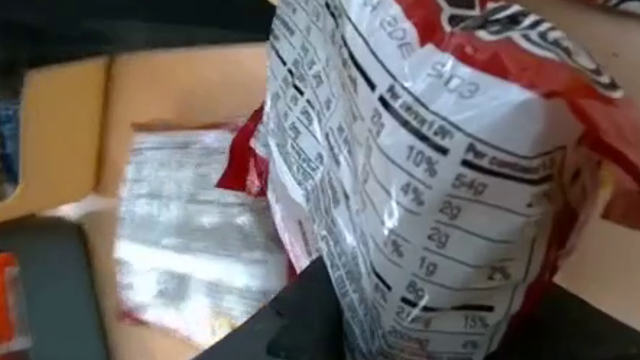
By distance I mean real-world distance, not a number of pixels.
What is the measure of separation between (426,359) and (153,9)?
0.106m

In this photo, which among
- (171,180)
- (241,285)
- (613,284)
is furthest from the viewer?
(171,180)

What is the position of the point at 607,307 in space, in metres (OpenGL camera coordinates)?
(0.074, -0.033, -0.113)

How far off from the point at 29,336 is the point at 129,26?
298 millimetres

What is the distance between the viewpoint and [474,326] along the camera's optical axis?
0.069m

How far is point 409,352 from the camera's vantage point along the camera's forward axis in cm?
7.5

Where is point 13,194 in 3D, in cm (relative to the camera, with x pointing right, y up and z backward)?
(-19.6, -0.9, -31.6)

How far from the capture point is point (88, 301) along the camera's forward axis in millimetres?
363

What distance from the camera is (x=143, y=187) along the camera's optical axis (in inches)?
8.53

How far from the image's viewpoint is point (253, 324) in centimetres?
6.7

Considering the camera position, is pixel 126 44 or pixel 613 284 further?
pixel 126 44

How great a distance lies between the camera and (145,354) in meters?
0.335

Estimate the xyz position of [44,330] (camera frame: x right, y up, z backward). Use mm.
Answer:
(-192, -106, -341)

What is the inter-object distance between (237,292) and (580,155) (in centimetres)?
14.3

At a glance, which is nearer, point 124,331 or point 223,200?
point 223,200

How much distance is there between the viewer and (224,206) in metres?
0.179

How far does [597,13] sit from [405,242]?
87 millimetres

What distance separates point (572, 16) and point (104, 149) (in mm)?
323

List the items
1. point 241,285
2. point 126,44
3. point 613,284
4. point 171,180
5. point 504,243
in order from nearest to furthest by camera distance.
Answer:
point 504,243 → point 613,284 → point 126,44 → point 241,285 → point 171,180

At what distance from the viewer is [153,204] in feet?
0.691

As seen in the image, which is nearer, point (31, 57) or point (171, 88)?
point (31, 57)

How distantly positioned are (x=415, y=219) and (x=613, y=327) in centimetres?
3.2

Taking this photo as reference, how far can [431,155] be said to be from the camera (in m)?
0.062
